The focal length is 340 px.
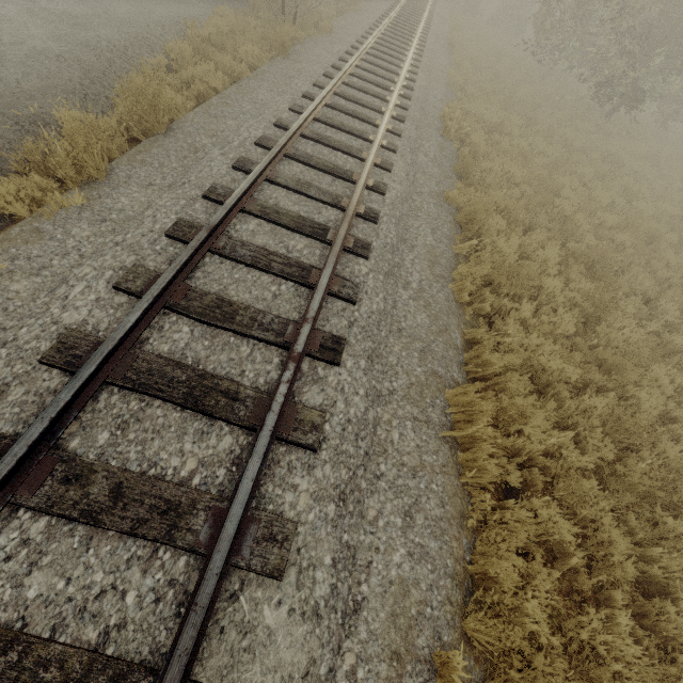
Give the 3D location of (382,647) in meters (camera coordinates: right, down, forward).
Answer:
(0.31, 2.29, 2.56)

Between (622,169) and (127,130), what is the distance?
1586 centimetres

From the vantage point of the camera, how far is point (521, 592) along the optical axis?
3.23 m

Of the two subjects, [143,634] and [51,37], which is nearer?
[143,634]

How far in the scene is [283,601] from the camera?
2436 mm

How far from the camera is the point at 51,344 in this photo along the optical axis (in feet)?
10.0

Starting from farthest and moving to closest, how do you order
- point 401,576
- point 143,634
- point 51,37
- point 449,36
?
point 449,36, point 51,37, point 401,576, point 143,634

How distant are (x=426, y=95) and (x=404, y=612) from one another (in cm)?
1351

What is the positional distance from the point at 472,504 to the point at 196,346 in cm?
339

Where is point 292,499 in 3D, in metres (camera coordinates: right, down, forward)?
(-0.40, 1.32, 2.84)

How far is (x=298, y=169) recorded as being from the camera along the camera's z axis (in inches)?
237

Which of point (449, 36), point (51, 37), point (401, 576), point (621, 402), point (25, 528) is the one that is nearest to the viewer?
point (25, 528)

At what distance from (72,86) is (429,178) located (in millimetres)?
7613

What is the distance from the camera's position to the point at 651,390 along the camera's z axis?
5.32 meters

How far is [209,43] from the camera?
31.2 ft

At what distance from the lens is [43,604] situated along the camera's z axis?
2.10 metres

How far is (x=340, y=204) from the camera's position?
18.4 feet

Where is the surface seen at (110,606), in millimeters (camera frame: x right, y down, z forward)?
(-1476, 1694, 2182)

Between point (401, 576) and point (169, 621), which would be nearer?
point (169, 621)

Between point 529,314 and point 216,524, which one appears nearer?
point 216,524

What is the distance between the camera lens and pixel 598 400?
4883 mm

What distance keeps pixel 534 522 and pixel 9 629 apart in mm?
4379

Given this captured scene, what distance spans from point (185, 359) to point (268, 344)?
83cm
